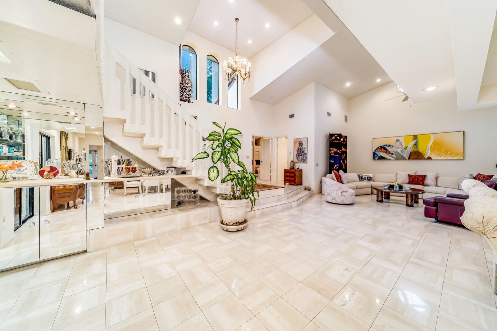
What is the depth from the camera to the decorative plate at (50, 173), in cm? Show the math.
Edges: (39, 172), (59, 172)
True size across the line of sight ≈ 30.3 cm
Size in the image = 59 - 39 = 20 px
Focal length ≈ 170 px
Distance from the camera = focal length × true size / size in the image = 170 × 30.3 / 20 = 257.6 cm
